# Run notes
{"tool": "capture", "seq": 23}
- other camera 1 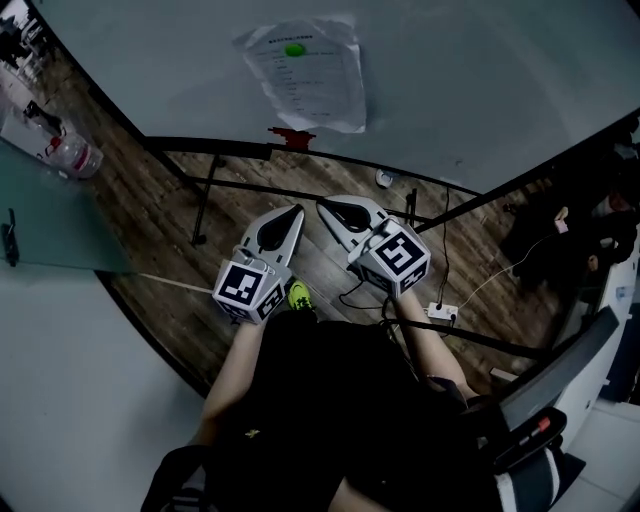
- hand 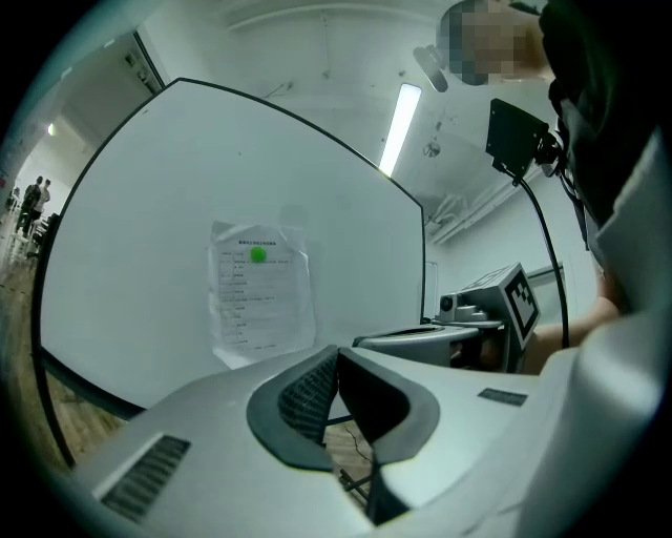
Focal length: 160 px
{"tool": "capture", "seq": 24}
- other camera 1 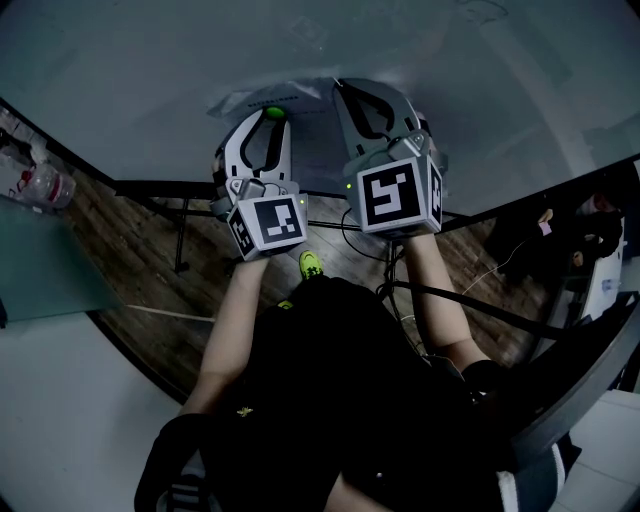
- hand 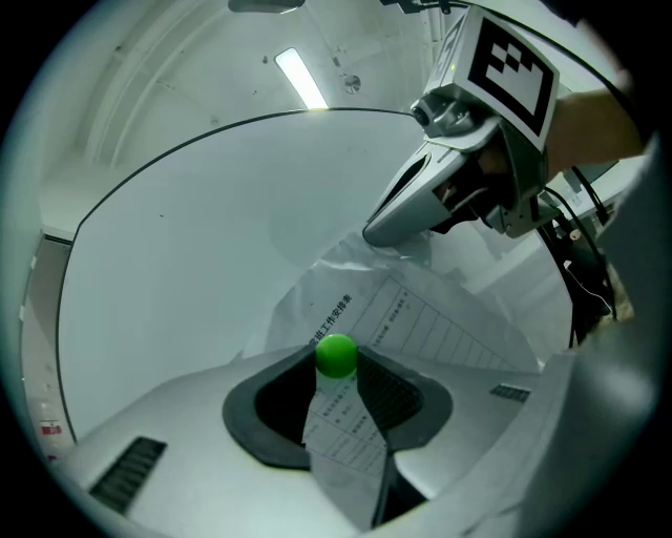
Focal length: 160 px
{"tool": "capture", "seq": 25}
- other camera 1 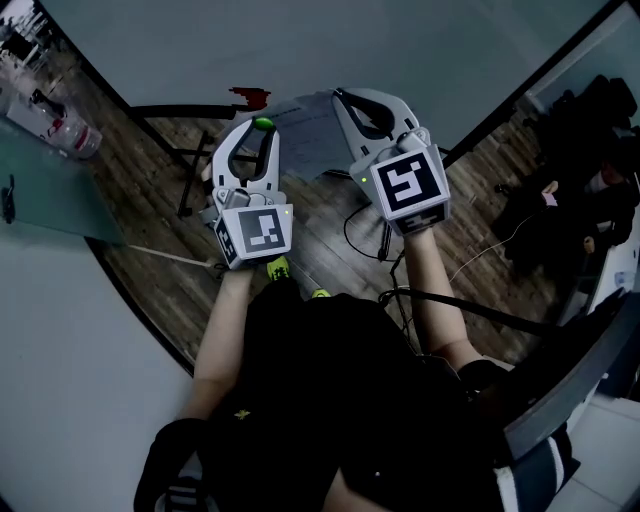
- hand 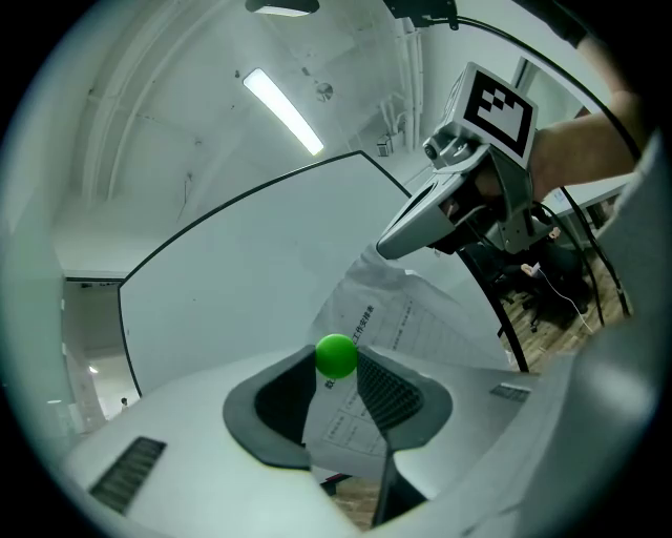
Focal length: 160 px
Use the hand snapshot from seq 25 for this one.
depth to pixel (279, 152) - 202.9 centimeters
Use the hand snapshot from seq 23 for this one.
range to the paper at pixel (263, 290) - 30.1 centimeters
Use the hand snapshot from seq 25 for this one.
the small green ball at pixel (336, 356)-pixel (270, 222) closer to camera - the small green ball at pixel (336, 356)
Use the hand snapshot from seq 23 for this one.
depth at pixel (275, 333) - 29.8 centimeters
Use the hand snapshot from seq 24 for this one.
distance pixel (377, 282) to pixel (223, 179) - 24.0 centimeters
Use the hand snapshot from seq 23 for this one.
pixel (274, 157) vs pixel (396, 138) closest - pixel (274, 157)
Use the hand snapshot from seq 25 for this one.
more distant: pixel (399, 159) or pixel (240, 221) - pixel (399, 159)
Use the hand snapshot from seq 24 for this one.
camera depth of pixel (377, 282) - 13.6 centimeters
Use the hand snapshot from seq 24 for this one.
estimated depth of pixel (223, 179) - 17.7 centimeters
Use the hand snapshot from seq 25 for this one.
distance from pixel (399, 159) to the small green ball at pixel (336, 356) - 343.0 centimeters
